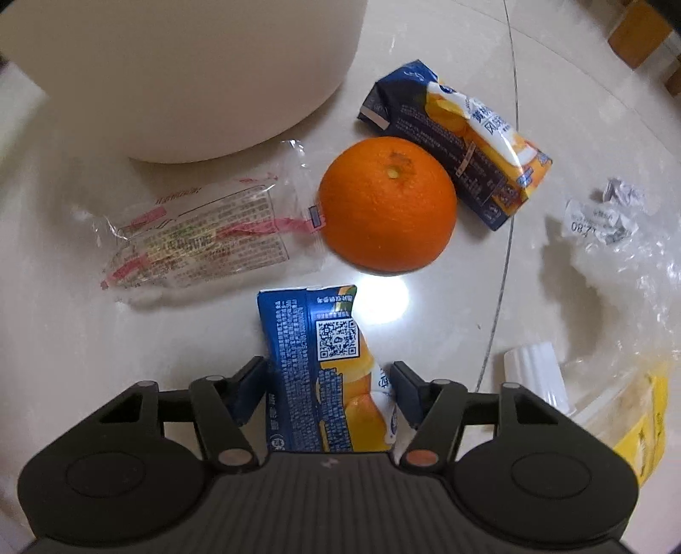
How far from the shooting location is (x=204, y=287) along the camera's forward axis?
17.8 centimetres

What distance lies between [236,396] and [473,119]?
16.8cm

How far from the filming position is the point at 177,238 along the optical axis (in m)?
0.14

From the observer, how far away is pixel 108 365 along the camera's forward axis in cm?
16.9

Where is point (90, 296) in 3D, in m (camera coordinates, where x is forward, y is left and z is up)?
(0.178, 0.176, -0.006)

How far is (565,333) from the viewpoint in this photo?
173 mm

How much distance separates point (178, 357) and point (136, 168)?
0.490 feet

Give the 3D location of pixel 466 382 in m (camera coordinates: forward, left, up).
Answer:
(0.169, -0.082, -0.057)

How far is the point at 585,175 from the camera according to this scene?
0.20m

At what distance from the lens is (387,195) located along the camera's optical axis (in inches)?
5.63

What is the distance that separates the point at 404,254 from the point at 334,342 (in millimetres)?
62

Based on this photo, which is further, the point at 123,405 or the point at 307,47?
the point at 307,47

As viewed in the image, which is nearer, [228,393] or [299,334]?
[228,393]

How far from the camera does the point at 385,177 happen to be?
0.473ft

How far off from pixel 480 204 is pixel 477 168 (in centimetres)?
2.4

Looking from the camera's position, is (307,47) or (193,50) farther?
(307,47)

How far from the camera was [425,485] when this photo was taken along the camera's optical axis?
1.85 inches

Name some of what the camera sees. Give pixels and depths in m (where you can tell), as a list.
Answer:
- blue juice carton (317, 366): 0.122 m
- clear wrapper (204, 230)
- orange (387, 204): 0.143 m
